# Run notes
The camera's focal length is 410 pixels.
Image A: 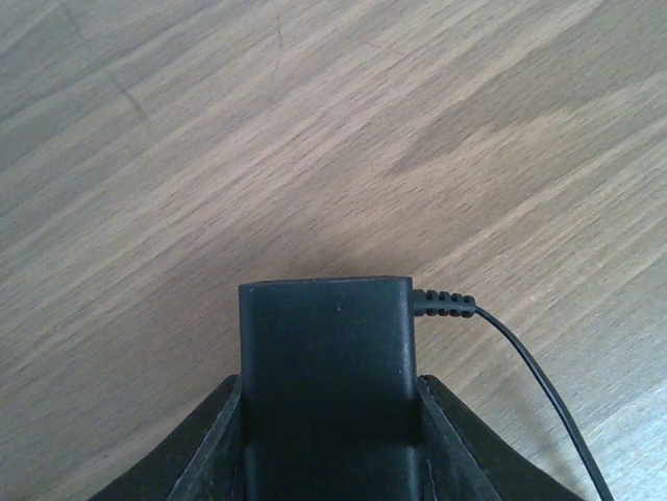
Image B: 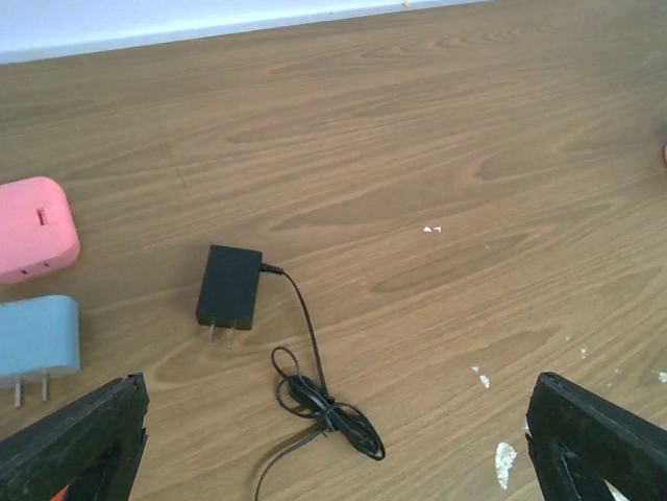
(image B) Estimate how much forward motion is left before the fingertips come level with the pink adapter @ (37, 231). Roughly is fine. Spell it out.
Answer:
seventeen centimetres
